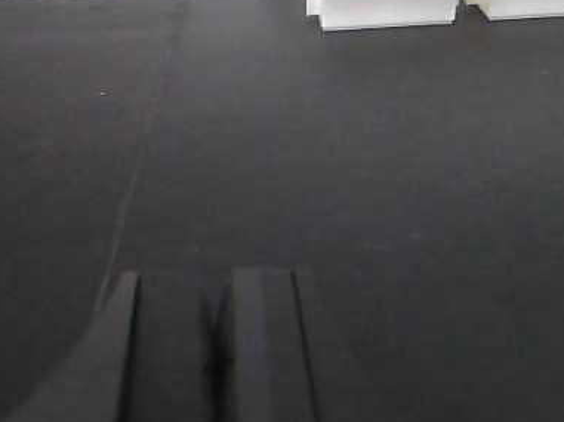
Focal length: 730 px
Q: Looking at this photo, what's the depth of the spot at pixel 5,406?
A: 12.8 in
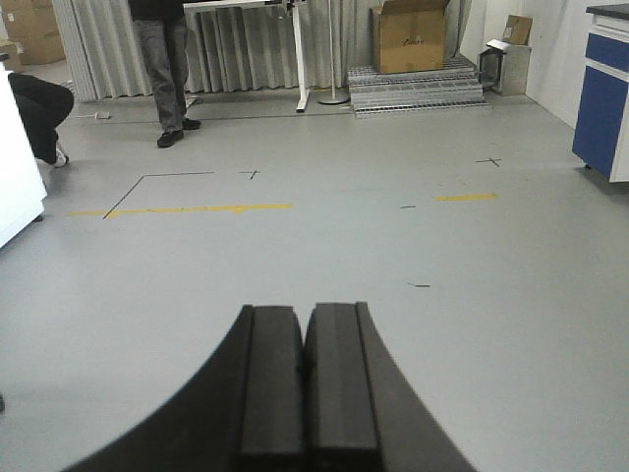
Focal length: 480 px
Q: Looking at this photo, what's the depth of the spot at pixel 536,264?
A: 67.6 in
